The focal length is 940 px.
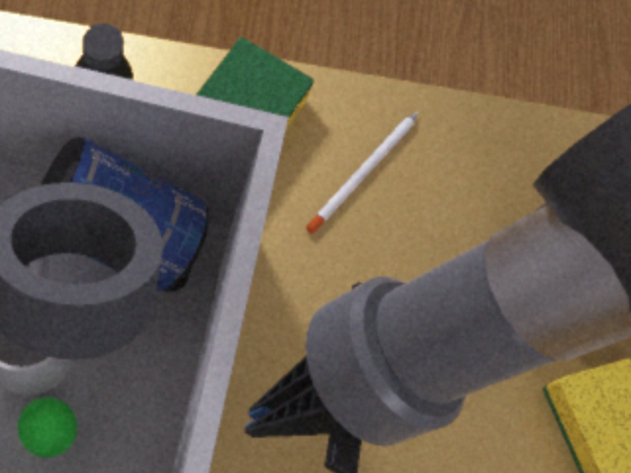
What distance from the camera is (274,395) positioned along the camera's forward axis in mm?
511

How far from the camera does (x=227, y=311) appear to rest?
556 mm

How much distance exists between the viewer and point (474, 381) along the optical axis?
417 mm

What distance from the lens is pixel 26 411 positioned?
0.64 m

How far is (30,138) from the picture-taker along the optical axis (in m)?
0.67

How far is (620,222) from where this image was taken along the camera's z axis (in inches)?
13.69

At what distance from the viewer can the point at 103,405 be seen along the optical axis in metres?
0.68
